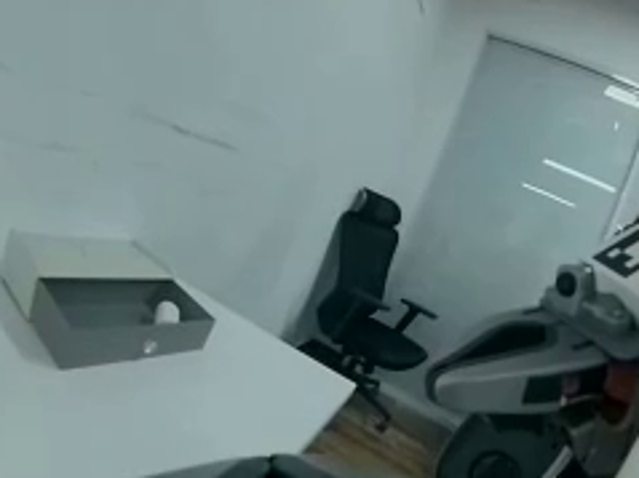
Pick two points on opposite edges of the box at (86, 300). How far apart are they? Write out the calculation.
Actual span: about 26.4 cm
Edges: (14, 300), (193, 300)
Span in the image = 193 - 14 = 179 px
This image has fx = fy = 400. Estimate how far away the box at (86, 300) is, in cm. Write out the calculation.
Depth = focal length * actual span / span in the image = 400 * 26.4 / 179 = 59.0 cm
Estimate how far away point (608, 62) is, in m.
1.837
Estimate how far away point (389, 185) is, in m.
2.490
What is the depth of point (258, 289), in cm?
166.4
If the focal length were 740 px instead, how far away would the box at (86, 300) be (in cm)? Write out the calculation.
Depth = focal length * actual span / span in the image = 740 * 26.4 / 179 = 109.1 cm
